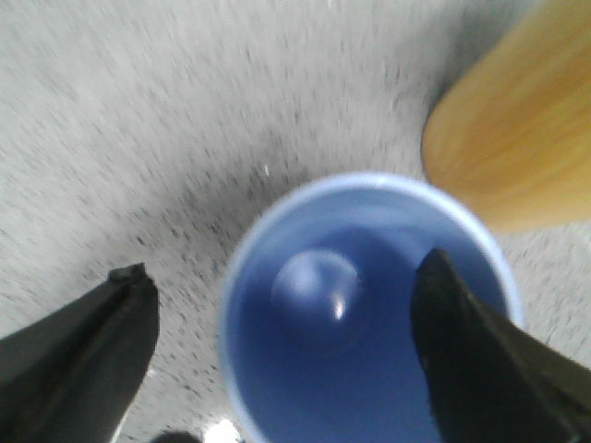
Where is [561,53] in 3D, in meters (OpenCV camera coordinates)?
(0.073, -0.041, 0.125)

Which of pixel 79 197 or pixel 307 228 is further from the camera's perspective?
pixel 79 197

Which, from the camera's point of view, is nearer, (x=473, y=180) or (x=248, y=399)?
(x=248, y=399)

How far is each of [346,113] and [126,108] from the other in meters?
0.11

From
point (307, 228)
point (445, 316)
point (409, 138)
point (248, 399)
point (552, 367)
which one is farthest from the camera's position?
point (409, 138)

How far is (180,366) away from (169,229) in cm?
6.4

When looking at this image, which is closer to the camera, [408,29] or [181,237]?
[181,237]

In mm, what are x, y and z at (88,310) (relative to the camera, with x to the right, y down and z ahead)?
(-38, 20, 83)

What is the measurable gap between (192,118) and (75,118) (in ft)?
0.19

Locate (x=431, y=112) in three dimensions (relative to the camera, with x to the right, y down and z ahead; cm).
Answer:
(6.9, -4.6, 23.3)

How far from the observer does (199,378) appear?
0.21 meters

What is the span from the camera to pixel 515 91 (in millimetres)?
146

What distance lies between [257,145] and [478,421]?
0.17 m

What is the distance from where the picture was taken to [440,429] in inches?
3.82

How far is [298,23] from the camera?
0.780 ft

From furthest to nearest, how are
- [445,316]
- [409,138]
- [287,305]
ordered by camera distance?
[409,138] > [287,305] > [445,316]

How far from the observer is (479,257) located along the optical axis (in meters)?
0.13

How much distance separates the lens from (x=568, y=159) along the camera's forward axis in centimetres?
13.5

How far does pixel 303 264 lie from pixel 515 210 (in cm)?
9.2

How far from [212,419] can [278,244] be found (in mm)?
97

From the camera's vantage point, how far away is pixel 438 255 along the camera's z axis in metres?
0.10

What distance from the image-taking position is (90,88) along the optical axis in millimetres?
228

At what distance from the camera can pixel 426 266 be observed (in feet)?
0.36
